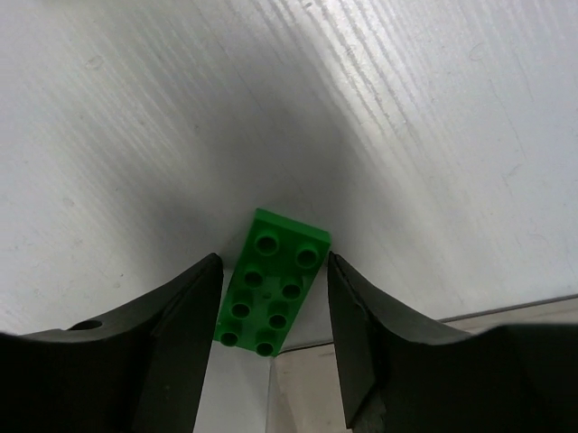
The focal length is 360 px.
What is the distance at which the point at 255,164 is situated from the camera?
0.132 m

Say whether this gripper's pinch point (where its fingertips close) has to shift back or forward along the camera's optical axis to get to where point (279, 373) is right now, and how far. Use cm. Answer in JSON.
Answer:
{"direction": "forward", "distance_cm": 2.7}

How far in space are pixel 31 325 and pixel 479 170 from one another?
0.207m

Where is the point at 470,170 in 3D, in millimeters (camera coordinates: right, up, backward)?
(69, 19, -133)

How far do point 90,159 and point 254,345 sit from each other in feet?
0.331

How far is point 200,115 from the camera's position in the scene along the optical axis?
0.408 feet

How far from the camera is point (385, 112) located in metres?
0.124

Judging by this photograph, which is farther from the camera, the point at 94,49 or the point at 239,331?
the point at 239,331

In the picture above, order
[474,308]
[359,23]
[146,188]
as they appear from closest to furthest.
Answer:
[359,23], [146,188], [474,308]

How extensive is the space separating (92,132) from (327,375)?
0.151 m

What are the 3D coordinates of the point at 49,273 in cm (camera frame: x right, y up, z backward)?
(-10.4, -2.3, -15.2)

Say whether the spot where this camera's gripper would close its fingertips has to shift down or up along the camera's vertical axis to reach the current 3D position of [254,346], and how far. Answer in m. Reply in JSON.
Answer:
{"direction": "down", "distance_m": 0.039}

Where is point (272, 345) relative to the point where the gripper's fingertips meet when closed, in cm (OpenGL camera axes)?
(-0.1, -3.7, -0.5)

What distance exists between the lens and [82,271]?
15.1cm

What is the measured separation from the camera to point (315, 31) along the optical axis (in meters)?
0.113

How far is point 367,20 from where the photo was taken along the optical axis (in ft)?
0.368

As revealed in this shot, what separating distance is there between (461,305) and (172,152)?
0.459 feet

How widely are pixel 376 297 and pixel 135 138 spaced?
0.099 metres

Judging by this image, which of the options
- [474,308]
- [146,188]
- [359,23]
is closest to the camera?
[359,23]

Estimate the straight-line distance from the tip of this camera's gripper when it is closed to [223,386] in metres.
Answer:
0.080

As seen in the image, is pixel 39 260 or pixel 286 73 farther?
pixel 39 260

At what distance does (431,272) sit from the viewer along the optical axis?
0.500 feet

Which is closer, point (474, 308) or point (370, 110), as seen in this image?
point (370, 110)

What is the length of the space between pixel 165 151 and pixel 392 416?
0.362 feet

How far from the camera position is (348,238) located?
0.145 m

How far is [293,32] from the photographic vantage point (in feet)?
0.372

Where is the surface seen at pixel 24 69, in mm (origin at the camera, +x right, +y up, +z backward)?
(-89, 51, -118)
